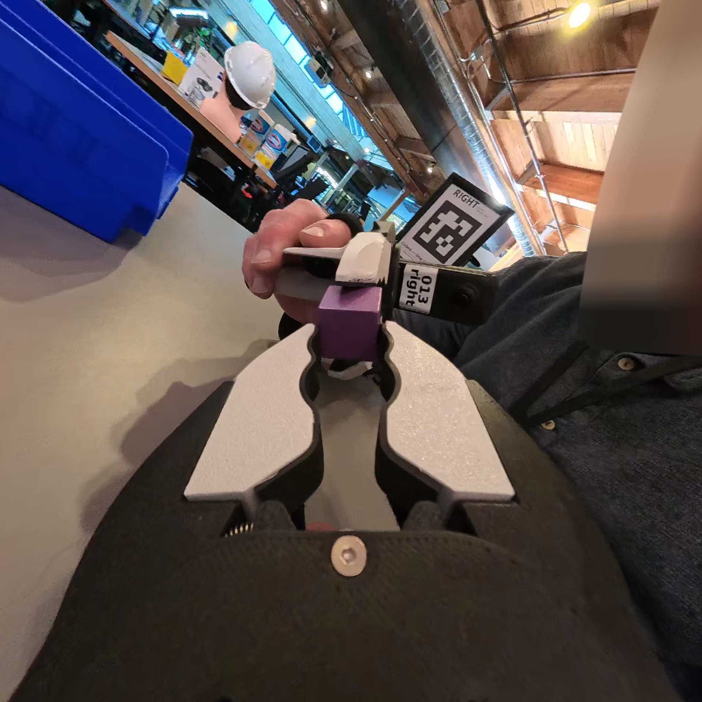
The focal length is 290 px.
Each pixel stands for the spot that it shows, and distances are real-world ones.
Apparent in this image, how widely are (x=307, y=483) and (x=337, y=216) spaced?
0.610 ft

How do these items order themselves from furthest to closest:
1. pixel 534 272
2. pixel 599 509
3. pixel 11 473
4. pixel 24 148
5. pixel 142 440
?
pixel 534 272, pixel 599 509, pixel 24 148, pixel 142 440, pixel 11 473

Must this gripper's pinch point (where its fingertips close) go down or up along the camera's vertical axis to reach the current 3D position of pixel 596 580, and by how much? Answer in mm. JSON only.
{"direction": "down", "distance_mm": 49}

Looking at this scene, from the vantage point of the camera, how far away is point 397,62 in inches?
130.43

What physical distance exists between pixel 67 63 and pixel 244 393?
0.478 m

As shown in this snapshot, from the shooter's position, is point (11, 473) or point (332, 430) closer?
point (11, 473)

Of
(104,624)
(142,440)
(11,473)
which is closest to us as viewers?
(104,624)

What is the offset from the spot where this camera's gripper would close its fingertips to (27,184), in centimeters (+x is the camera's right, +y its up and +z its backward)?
(-24.6, 11.7, -8.2)

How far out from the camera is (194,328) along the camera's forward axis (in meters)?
0.267

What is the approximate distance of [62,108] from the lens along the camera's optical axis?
201mm

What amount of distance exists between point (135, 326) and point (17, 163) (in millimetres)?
145

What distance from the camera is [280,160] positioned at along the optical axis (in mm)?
2641

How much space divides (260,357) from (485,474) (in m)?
0.076

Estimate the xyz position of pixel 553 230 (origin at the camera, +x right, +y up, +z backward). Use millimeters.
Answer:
(3389, 2027, -4941)

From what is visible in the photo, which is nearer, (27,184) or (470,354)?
(27,184)

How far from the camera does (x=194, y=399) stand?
0.210m

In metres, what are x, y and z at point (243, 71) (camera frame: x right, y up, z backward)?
(-0.458, 1.194, -1.257)

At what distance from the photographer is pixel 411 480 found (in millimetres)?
66

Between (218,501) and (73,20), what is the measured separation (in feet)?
21.422

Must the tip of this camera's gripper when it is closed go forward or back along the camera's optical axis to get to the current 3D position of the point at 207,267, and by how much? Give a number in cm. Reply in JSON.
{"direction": "forward", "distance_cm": 23.2}

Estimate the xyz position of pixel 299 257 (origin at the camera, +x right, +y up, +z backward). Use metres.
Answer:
(-0.033, 0.061, -0.191)

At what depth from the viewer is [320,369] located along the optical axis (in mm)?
397

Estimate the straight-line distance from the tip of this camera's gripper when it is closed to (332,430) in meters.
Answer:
0.190

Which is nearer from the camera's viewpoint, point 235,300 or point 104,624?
point 104,624

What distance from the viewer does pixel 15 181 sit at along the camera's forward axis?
0.728 ft

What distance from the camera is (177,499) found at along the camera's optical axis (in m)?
0.061

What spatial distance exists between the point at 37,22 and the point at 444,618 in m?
0.555
